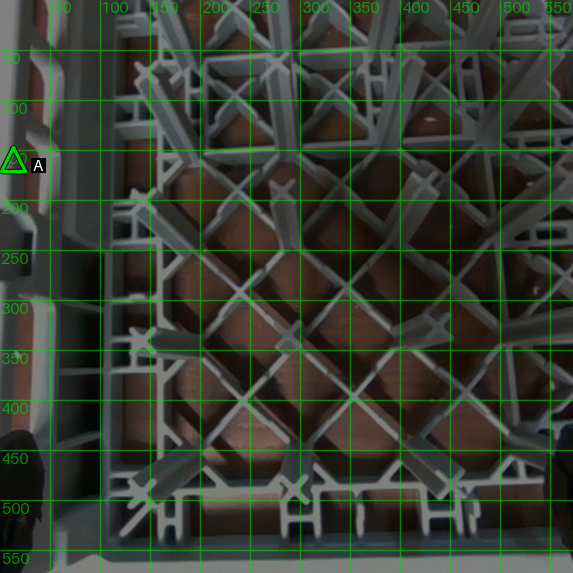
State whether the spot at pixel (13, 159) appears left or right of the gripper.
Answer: left
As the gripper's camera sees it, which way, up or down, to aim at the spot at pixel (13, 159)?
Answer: up
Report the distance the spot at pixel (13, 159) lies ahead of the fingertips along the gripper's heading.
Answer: 126 millimeters
